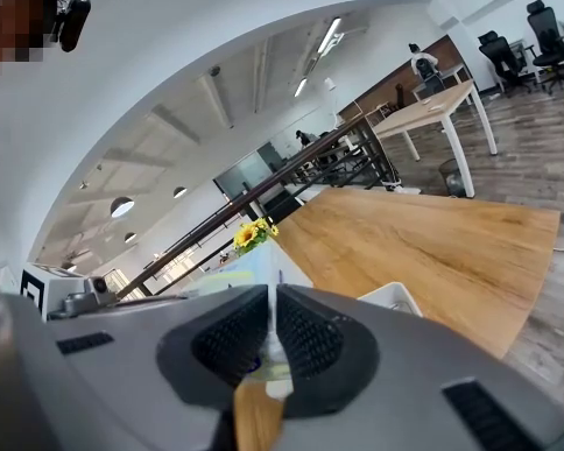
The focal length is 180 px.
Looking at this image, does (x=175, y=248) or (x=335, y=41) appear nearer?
(x=175, y=248)

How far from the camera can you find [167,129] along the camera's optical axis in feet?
12.423

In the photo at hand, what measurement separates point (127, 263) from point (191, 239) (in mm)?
7893

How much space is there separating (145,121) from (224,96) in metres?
2.265

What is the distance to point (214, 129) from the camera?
18.055 feet

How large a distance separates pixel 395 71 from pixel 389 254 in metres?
5.529

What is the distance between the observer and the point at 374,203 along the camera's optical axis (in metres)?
0.555

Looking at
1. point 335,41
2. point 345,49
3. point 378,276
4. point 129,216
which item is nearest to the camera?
point 378,276

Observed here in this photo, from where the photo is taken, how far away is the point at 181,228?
21.178 feet

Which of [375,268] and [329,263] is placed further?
[329,263]

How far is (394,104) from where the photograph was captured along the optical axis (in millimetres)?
3855

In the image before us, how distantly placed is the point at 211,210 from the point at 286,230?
634.2 centimetres

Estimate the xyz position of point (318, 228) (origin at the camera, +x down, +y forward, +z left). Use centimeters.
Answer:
(1.5, 66.9, -14.0)

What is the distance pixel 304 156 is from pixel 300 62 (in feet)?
17.269

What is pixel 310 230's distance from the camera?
2.311 feet

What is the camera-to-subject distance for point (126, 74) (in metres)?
0.821

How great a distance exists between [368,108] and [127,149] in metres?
7.429

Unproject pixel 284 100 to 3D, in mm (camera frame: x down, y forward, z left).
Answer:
(-4699, 5631, -163)

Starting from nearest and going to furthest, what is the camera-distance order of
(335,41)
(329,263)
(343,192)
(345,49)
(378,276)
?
(378,276) → (329,263) → (343,192) → (335,41) → (345,49)

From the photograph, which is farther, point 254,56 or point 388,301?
point 254,56

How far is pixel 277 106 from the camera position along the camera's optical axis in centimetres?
565.6

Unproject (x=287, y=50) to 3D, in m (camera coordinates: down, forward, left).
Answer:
(-4.458, 3.200, -0.205)

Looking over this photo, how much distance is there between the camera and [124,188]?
448.1 cm
